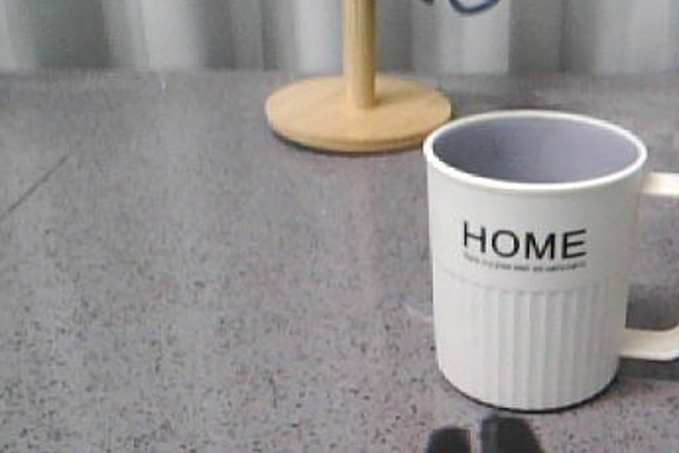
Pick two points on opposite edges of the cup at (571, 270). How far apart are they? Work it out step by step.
True span ≈ 11.4 cm
Endpoints: (562, 114), (579, 401)
Apparent span = √((579 - 562)² + (401 - 114)²) = 288 px
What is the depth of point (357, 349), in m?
0.411
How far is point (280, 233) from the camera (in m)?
0.507
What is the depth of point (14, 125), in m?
0.647
